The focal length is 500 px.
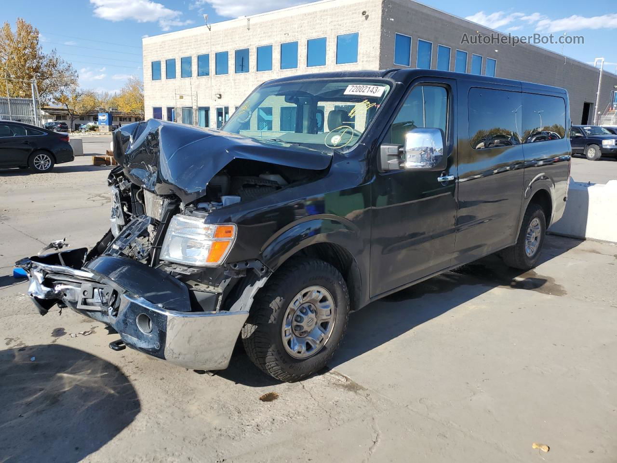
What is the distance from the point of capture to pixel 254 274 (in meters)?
3.05

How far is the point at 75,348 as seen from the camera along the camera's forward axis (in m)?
3.88

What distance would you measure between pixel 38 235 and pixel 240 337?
5205 mm

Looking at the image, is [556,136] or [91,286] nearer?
[91,286]

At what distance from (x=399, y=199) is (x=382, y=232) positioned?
1.05 feet

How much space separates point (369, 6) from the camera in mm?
27484

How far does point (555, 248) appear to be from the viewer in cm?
763

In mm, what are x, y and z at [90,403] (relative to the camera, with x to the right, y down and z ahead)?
(-1371, 1085, 3150)

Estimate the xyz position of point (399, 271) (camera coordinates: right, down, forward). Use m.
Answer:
(0.74, 0.33, 4.08)

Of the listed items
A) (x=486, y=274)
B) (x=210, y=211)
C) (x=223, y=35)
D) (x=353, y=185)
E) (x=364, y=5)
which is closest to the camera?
(x=210, y=211)

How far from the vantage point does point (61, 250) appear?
3945 millimetres

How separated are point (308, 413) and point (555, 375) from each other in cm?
190

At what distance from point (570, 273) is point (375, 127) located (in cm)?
402

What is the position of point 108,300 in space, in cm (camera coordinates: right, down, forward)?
(-124, 43, 310)

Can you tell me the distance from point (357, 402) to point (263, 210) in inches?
54.8

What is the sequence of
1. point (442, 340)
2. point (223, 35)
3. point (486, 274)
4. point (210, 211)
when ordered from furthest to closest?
point (223, 35), point (486, 274), point (442, 340), point (210, 211)

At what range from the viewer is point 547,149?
5988 mm

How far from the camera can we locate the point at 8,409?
3.07 meters

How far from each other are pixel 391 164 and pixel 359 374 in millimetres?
1551

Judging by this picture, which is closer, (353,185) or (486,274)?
(353,185)

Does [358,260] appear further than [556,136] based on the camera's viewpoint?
No

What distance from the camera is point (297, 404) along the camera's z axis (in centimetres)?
322

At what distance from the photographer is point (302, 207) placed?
3.22m
